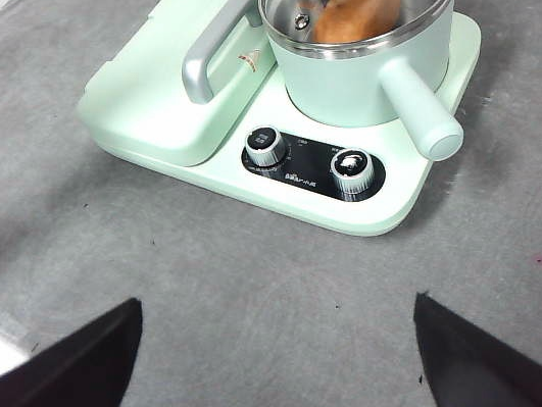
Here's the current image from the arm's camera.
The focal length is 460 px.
What depth would a depth sensor at the camera report for the potato at (356, 10)? Round it.

37 cm

Report the point-to-point distance between the potato at (356, 10) and point (252, 65). Round it.

12 cm

Which one is more distant from the lens: point (430, 59) or point (259, 94)?

Point (259, 94)

In this picture, how far from the camera is point (248, 59)? Round it.

45 cm

